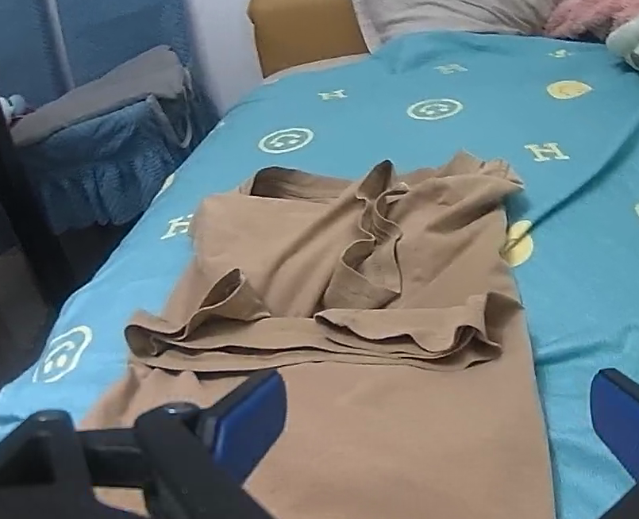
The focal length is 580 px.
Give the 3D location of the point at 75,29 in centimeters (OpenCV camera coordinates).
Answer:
(-65.8, -57.2, 135.8)

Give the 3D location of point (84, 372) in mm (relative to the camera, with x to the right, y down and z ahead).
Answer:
(-194, 91, 447)

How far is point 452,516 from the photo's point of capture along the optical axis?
0.819 feet

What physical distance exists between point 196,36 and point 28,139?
0.518m

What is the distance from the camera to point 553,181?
53.5 cm

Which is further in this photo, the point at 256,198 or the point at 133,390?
the point at 256,198

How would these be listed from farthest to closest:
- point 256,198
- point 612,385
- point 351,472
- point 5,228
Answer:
1. point 5,228
2. point 256,198
3. point 351,472
4. point 612,385

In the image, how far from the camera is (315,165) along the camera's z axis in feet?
2.237

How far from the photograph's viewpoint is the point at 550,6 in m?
0.980

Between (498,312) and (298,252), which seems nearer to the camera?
(498,312)

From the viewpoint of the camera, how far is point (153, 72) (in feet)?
4.057

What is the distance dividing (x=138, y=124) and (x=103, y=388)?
0.779m

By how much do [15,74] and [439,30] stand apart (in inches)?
45.09

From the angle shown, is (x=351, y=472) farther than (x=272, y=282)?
No

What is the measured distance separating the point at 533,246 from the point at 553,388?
164 mm

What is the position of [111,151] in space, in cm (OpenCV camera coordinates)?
(-42.1, -20.7, 111.3)

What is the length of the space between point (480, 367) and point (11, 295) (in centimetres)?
151.9

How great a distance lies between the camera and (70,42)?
137.5 cm

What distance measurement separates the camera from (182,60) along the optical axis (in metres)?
1.370

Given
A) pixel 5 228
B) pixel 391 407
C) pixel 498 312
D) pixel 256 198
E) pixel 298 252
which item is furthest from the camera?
pixel 5 228

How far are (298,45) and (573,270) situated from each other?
0.933 metres

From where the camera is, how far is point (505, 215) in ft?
1.501

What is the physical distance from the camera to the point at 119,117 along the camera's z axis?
1084 mm
